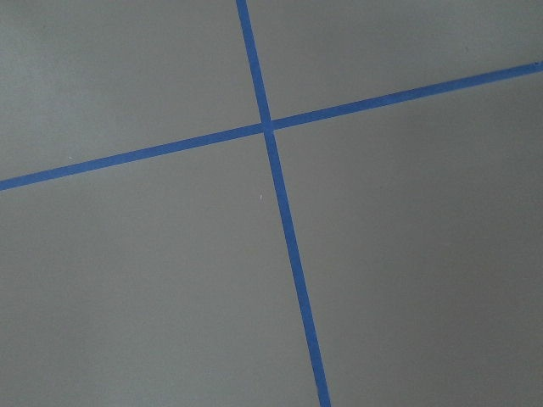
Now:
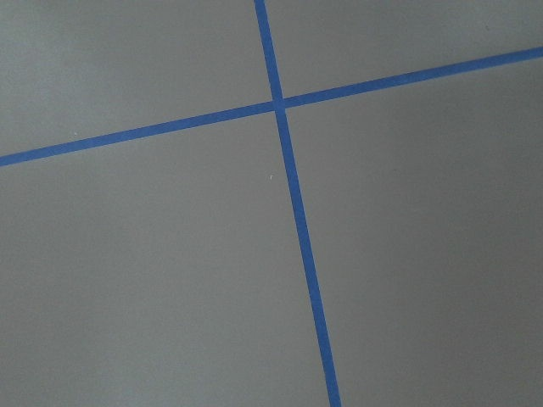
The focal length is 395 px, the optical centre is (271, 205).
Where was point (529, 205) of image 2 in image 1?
[512, 220]
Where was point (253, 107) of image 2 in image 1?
[242, 129]
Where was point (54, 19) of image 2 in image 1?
[49, 47]
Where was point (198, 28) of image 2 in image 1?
[189, 54]
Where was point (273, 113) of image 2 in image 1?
[262, 134]
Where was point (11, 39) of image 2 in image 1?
[7, 67]
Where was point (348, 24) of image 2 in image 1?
[333, 47]
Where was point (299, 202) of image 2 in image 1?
[289, 220]
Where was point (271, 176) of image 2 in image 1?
[261, 196]
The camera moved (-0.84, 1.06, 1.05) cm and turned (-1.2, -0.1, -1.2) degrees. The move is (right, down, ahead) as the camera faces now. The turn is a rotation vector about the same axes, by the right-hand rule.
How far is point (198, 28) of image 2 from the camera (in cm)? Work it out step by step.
Match in image 1: (189, 54)
Lens distortion: small
Without the rotation = (189, 54) rotated by (1.2, 0.1, 1.2) degrees = (192, 43)
Disparity in y = 43 - 28 = 15 px
Pixels from centre = 43 - 205 = -162 px
Depth = (focal length * move down - pixels from centre * move ahead) / disparity = (395 * 1.06 - (-162) * 1.05) / 15 = (418.7 - (-170.1)) / 15 = 588.8 / 15 = 39.3 cm
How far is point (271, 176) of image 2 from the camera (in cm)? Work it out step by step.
Match in image 1: (261, 196)
Lens distortion: small
Without the rotation = (261, 196) rotated by (1.2, 0.1, 1.2) degrees = (262, 188)
Disparity in y = 188 - 176 = 12 px
Pixels from centre = 188 - 205 = -17 px
Depth = (focal length * move down - pixels from centre * move ahead) / disparity = (395 * 1.06 - (-17) * 1.05) / 12 = (418.7 - (-17.85)) / 12 = 436.55 / 12 = 36.4 cm
